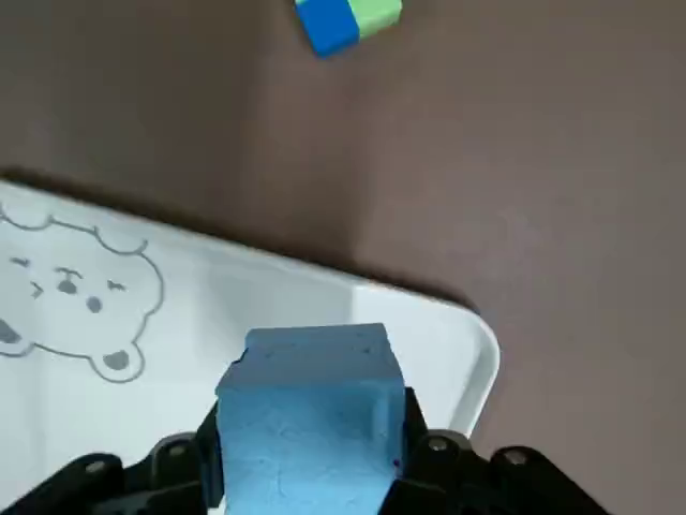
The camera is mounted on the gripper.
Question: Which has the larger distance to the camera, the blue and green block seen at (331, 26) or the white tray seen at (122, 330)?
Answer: the white tray

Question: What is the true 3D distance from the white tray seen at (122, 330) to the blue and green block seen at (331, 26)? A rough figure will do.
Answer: approx. 19 centimetres

